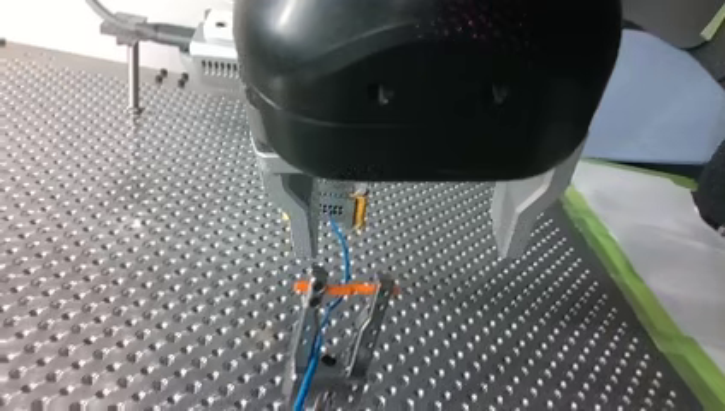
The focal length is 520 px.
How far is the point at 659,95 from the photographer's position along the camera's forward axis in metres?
0.91

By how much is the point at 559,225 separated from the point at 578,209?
0.07 m

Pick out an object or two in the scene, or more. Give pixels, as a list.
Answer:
- blue cable (346, 264)

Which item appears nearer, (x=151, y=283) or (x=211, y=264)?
(x=151, y=283)

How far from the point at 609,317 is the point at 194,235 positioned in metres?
0.39

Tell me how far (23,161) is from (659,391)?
0.59 meters

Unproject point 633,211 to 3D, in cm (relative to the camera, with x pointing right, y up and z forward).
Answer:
(37.2, 1.4, 73.2)

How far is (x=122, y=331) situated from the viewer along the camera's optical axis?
1.147 ft

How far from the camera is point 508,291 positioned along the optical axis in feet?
1.62

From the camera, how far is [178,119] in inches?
25.16

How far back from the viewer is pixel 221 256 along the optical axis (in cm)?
43.8

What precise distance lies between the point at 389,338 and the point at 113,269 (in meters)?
0.22

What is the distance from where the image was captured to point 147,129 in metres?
0.60

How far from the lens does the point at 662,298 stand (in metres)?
0.55

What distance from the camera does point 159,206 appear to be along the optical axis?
47.7cm

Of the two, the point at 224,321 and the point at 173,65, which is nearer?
the point at 224,321

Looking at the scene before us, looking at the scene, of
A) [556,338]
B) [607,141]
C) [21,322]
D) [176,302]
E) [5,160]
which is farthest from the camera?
[607,141]

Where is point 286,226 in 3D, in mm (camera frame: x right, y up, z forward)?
(-79, -5, 498)
